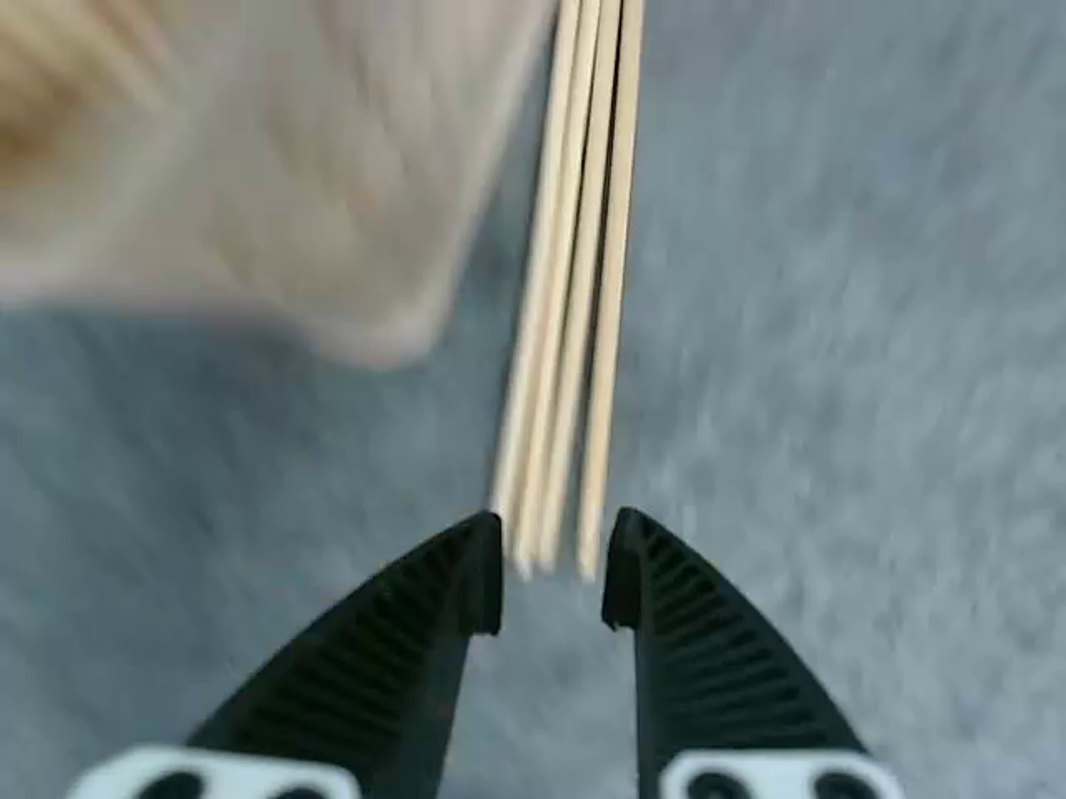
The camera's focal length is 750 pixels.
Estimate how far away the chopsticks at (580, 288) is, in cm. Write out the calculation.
Real span ≈ 2.8 cm
Edges: (525, 283), (623, 292)
Span in the image = √((623 - 525)² + (292 - 283)²) = 98 px
Depth = focal length × real span / span in the image = 750 × 2.8 / 98 = 21.4 cm
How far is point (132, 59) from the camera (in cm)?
21.9
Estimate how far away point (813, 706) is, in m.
0.083
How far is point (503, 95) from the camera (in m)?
0.220
